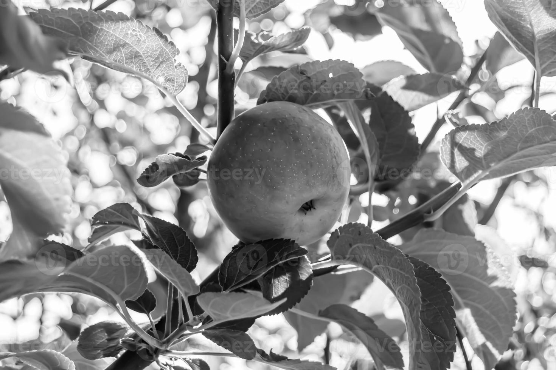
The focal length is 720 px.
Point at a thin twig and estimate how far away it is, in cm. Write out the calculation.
Location: (453, 105)
Edges: (421, 154), (485, 50)
Size in pixels = √((485 - 421)² + (154 - 50)²) = 122 px
Physical size ≈ 8.3 cm
Distance from the camera = focal length · physical size / size in pixels = 720 · 8.3 / 122 = 49.0 cm
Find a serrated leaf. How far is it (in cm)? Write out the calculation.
Location: (117, 44)
Edges: (32, 12), (187, 73)
Size in pixels = √((187 - 32)² + (73 - 12)²) = 167 px
Physical size ≈ 8.4 cm
Distance from the camera = focal length · physical size / size in pixels = 720 · 8.4 / 167 = 36.2 cm
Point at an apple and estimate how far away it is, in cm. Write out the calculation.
Location: (279, 173)
Edges: (210, 195), (347, 153)
Size in pixels = √((347 - 210)² + (195 - 153)²) = 143 px
Physical size ≈ 7.2 cm
Distance from the camera = focal length · physical size / size in pixels = 720 · 7.2 / 143 = 36.3 cm
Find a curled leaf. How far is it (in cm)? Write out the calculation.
Location: (168, 168)
Edges: (137, 179), (205, 156)
Size in pixels = √((205 - 137)² + (179 - 156)²) = 72 px
Physical size ≈ 3.5 cm
Distance from the camera = focal length · physical size / size in pixels = 720 · 3.5 / 72 = 35.0 cm
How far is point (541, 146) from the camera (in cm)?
36.3
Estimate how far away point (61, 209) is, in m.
0.257
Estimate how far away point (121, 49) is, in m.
0.368
